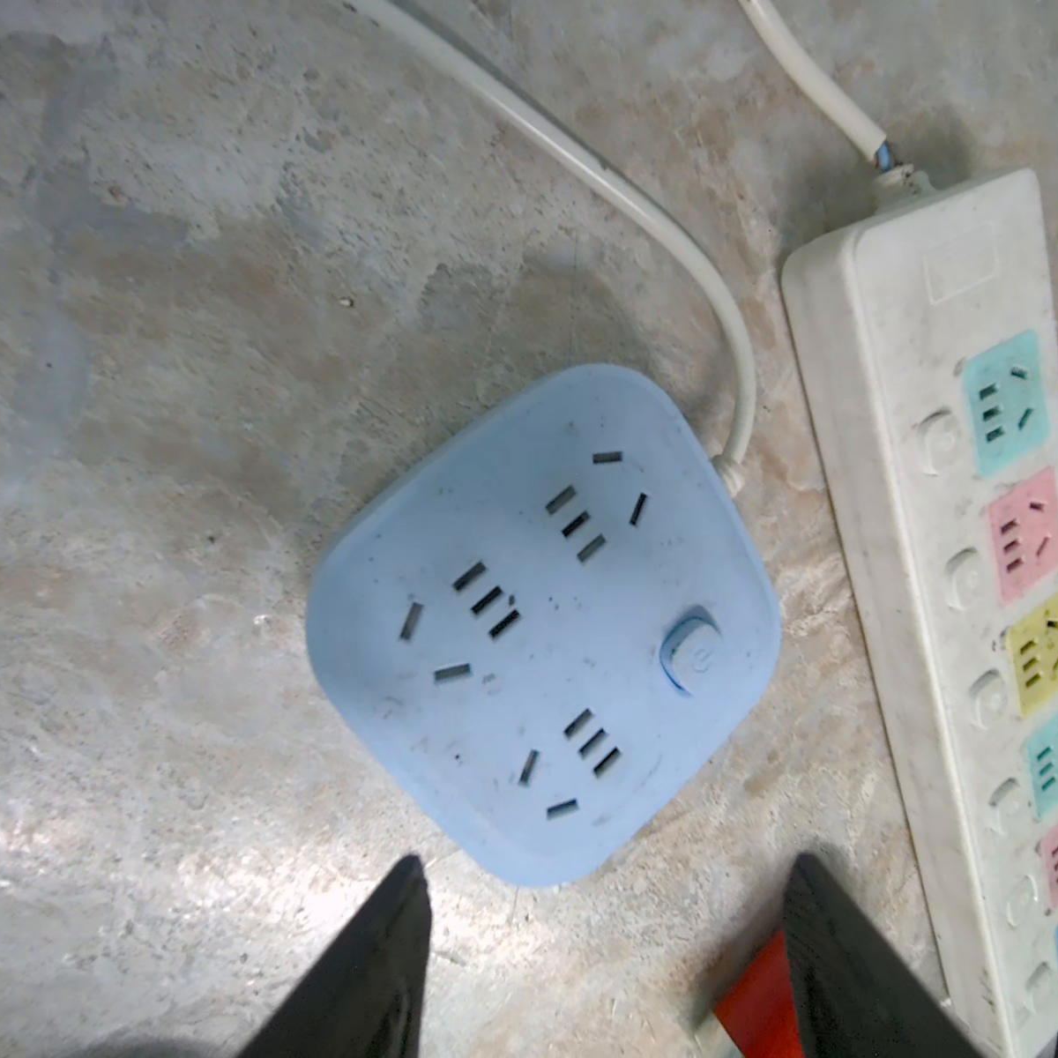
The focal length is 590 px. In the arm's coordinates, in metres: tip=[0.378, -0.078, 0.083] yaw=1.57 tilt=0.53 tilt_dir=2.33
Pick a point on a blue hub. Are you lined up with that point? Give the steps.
Blue hub: at (541, 631)
Going straight down, the gripper lands at: (533, 760)
Gap right in the image: about 0.002 m
Gap up in the image: about 0.027 m
Image right, in the arm's axes = (cos(yaw), sin(yaw)) = (cos(1.57), sin(1.57)) = (0.001, 1.000)
Image up, in the arm's axes = (-sin(yaw), cos(yaw)) = (-1.000, 0.001)
Move = gap right * image right + gap up * image up = 0.002 * (0.001, 1.000) + 0.027 * (-1.000, 0.001) = (-0.027, 0.002) m
New position = tip + move = (0.378, -0.078) + (-0.027, 0.002) = (0.351, -0.076) m
Distance to move = sqrt((-0.027)^2 + 0.002^2) = 0.027 m
Lined up (within 0.02 m)? 0.027 >= 0.02, so no
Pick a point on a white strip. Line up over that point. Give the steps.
White strip: at (962, 595)
Going straight down, the gripper lands at: (533, 760)
Gap right in the image: about 0.140 m
Gap up in the image: about 0.023 m
Image right, in the arm's axes = (cos(yaw), sin(yaw)) = (cos(1.57), sin(1.57)) = (0.001, 1.000)
Image up, in the arm's axes = (-sin(yaw), cos(yaw)) = (-1.000, 0.001)
Move = gap right * image right + gap up * image up = 0.140 * (0.001, 1.000) + 0.023 * (-1.000, 0.001) = (-0.023, 0.140) m
New position = tip + move = (0.378, -0.078) + (-0.023, 0.140) = (0.355, 0.062) m
Distance to move = sqrt((-0.023)^2 + 0.140^2) = 0.142 m
Lined up before the move (within 0.02 m)? 0.142 >= 0.02, so no
